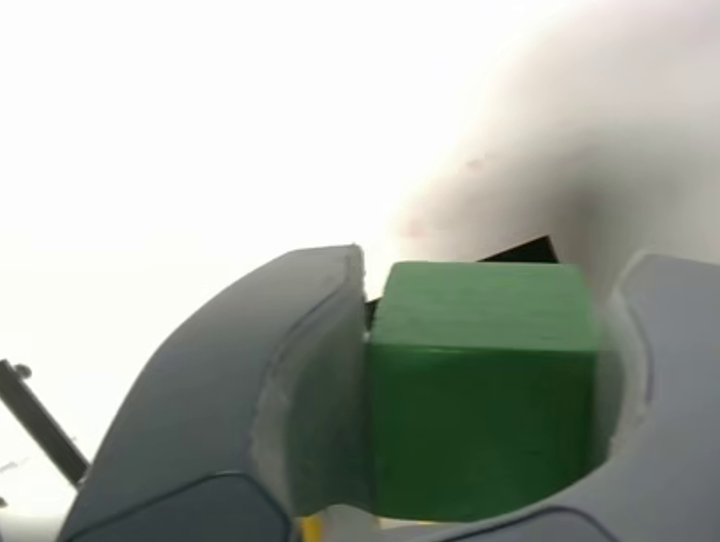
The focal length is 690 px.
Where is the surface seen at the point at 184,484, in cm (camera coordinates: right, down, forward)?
(-1.9, 2.3, 7.3)

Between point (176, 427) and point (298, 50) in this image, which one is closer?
point (176, 427)

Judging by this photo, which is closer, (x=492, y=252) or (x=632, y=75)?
(x=632, y=75)

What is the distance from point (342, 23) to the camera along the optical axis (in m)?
0.262

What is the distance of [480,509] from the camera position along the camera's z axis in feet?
0.401

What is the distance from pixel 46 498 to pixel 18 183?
18.9 centimetres

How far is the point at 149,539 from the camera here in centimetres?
6.7

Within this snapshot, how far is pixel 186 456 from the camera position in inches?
3.02

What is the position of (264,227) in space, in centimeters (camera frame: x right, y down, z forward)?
(-4.1, -1.8, 30.1)

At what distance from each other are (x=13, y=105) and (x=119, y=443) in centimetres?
25.7

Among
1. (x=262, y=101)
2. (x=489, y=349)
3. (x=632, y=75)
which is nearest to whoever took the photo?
(x=489, y=349)

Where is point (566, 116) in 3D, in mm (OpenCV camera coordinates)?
(79, -59, 266)

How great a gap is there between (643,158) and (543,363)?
186 mm

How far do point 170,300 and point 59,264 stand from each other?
0.054 meters

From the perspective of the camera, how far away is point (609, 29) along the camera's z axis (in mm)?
251

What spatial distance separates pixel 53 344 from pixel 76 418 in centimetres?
4.5

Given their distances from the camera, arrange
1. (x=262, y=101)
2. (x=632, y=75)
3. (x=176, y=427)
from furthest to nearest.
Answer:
(x=262, y=101) → (x=632, y=75) → (x=176, y=427)

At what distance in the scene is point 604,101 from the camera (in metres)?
0.262

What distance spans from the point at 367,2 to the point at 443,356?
0.603 feet

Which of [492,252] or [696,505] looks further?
[492,252]

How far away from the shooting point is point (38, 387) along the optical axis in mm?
353

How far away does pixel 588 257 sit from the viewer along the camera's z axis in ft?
0.944

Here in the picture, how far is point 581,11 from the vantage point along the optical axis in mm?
250
